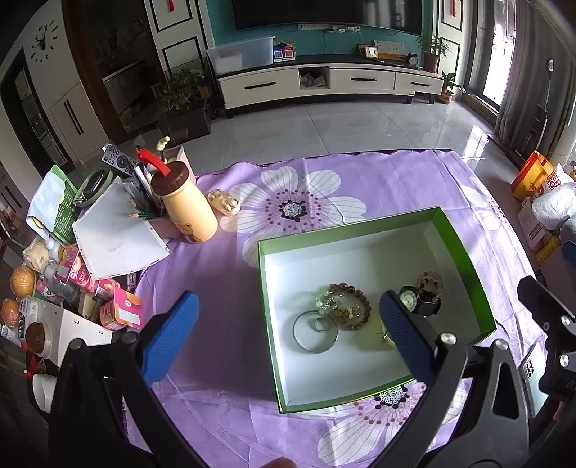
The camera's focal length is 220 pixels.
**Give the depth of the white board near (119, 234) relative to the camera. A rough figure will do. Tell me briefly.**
The z-distance from the camera to the white board near (119, 234) is 0.31 m.

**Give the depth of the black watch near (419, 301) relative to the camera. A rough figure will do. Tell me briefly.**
The z-distance from the camera to the black watch near (419, 301) is 0.22 m.

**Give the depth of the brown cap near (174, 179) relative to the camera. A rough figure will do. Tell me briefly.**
The z-distance from the camera to the brown cap near (174, 179) is 0.27 m.

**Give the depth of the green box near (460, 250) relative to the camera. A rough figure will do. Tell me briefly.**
The z-distance from the camera to the green box near (460, 250) is 0.24 m.

